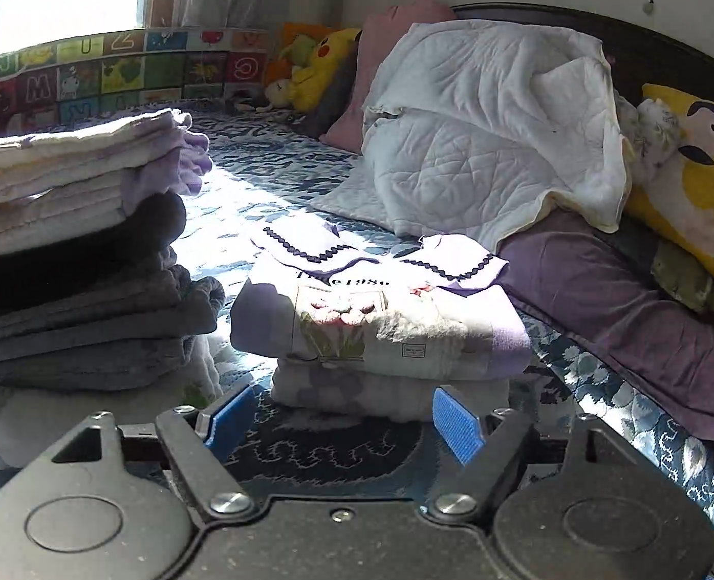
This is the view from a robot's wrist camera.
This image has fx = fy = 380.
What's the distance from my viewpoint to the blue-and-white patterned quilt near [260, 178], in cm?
78.1 cm
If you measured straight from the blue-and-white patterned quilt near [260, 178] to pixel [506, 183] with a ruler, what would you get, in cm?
50.0 cm
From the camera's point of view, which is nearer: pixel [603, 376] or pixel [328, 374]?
pixel [328, 374]
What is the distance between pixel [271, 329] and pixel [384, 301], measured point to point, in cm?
8.3 cm
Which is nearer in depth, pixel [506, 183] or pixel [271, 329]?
pixel [271, 329]
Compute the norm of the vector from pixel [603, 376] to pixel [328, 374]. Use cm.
33.5 cm
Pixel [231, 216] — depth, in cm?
58.8 cm
